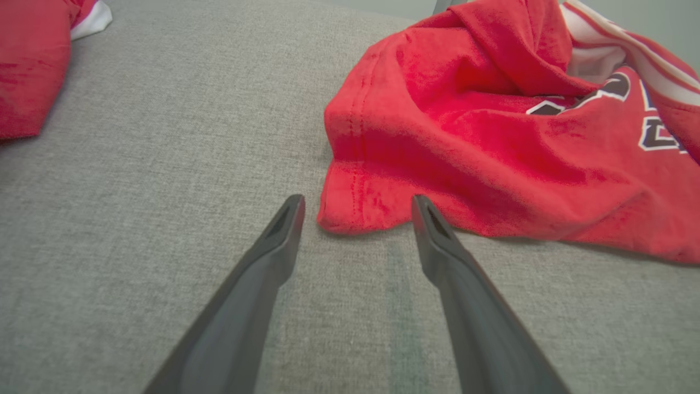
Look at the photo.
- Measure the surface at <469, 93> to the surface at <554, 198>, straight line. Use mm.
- The distance is about 98 mm.
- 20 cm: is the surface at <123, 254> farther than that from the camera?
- no
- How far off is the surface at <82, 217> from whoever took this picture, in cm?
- It's 11.0 cm away.
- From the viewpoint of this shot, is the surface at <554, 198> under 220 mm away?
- yes
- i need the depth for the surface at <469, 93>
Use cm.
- The camera is 18.7 cm from the surface at <469, 93>.
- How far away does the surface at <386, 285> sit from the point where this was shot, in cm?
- It's 11.4 cm away.
